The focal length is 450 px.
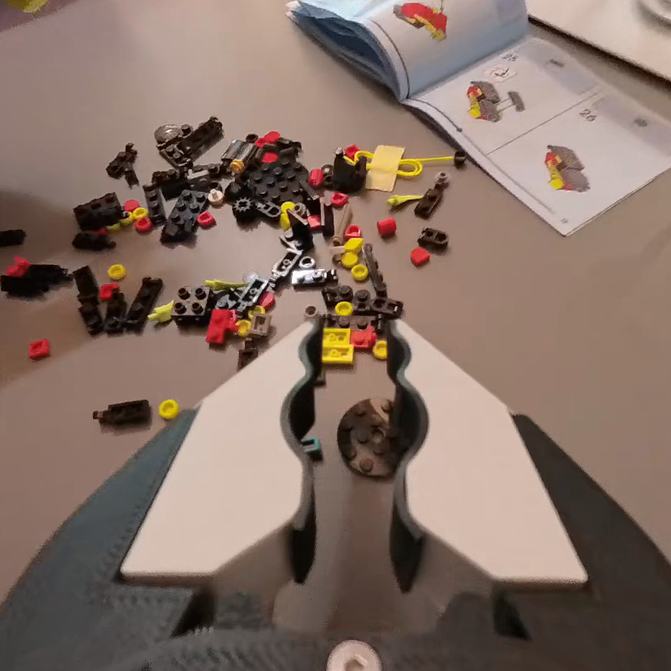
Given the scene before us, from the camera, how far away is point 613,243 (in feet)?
0.688

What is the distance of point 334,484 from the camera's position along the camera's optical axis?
6.65 inches

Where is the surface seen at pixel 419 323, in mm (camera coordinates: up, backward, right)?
(4, -201, 39)

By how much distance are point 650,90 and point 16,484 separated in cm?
38.1

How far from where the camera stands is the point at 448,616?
0.055 meters

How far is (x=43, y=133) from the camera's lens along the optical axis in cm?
30.1

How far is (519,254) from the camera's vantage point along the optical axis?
213 millimetres

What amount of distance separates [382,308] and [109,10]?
0.351m

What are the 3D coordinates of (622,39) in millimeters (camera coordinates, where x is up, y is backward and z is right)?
(182, -279, 179)

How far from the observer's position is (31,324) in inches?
8.86

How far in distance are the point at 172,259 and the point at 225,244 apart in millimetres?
28

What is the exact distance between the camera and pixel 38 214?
26.4cm

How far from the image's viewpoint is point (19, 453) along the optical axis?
0.192 metres

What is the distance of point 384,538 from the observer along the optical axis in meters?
0.157

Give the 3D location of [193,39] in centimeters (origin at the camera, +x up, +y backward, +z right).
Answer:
(20.8, -33.8, -9.8)
